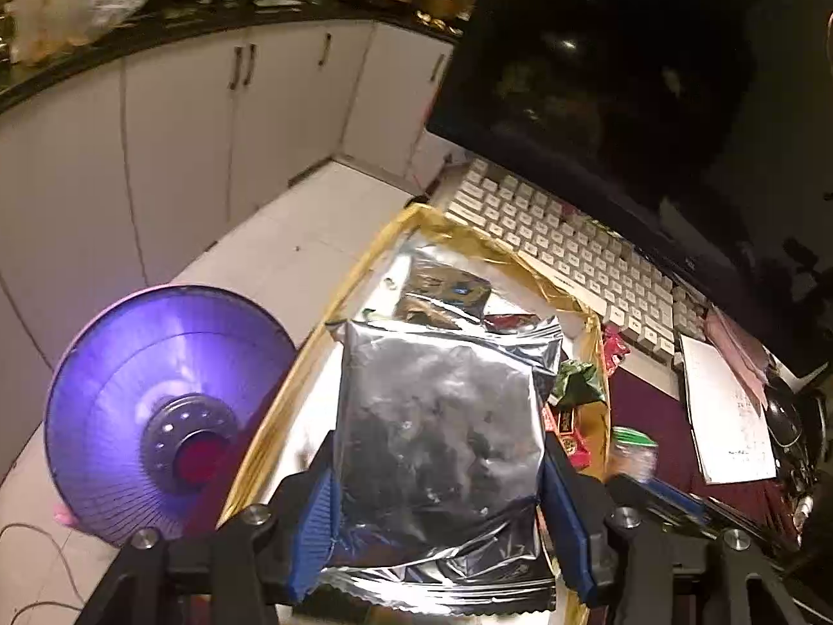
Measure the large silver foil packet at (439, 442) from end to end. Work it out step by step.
True size ≈ 5.4 cm
Edges: (334, 440), (542, 444)
Size in the image = sqrt((542 - 334)^2 + (444 - 440)^2) = 208 px
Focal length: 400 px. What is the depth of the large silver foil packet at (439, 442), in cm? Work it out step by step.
Distance = focal length * true size / size in the image = 400 * 5.4 / 208 = 10.4 cm
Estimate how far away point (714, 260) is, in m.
0.40
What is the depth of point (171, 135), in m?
0.68
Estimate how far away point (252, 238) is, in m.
1.23
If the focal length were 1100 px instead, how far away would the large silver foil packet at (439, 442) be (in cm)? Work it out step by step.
Distance = focal length * true size / size in the image = 1100 * 5.4 / 208 = 28.6 cm
